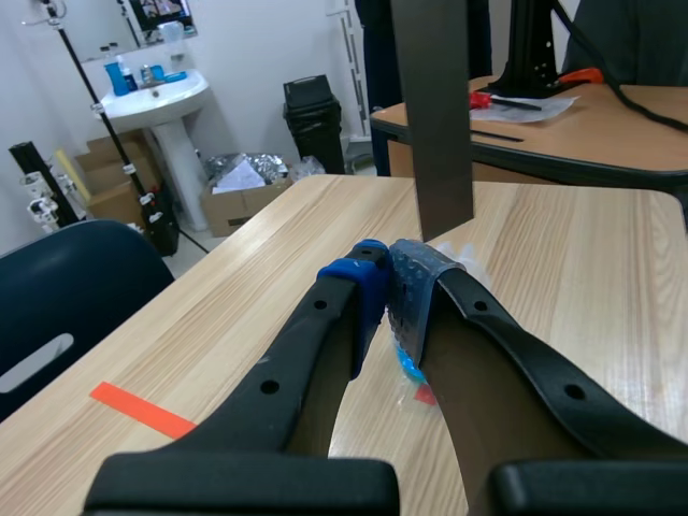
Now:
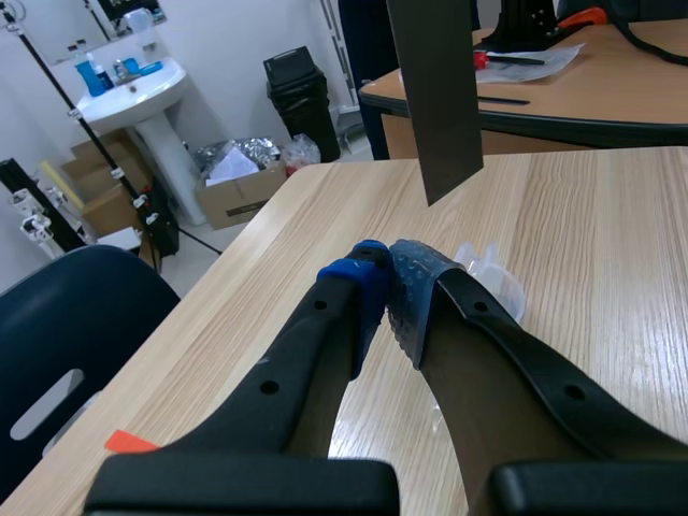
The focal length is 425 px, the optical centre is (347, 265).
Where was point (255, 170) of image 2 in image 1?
[261, 184]
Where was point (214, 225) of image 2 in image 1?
[214, 232]
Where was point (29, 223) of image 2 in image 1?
[37, 204]
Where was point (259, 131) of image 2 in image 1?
[270, 148]
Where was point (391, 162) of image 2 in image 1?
[391, 179]
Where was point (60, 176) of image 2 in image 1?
[72, 167]
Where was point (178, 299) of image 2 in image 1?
[173, 279]
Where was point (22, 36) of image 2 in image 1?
[61, 30]
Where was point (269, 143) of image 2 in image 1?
[278, 161]
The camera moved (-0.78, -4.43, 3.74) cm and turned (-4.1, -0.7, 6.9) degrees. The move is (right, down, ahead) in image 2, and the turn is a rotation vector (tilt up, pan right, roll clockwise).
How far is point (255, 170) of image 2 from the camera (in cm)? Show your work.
Same point in image 1: (261, 184)
Lens distortion: small
With the camera's turn undone = (261, 184) rotated by (4.1, 0.7, -6.9) degrees = (254, 163)
Parallax in y = 163 - 170 = -7 px, too small to triangulate
Depth ≈ 214.1 cm
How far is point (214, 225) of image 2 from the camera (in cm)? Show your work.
Same point in image 1: (214, 232)
Lens distortion: small
With the camera's turn undone = (214, 232) rotated by (4.1, 0.7, -6.9) degrees = (214, 217)
Parallax in y = 217 - 225 = -8 px, too small to triangulate
Depth ≈ 226.7 cm
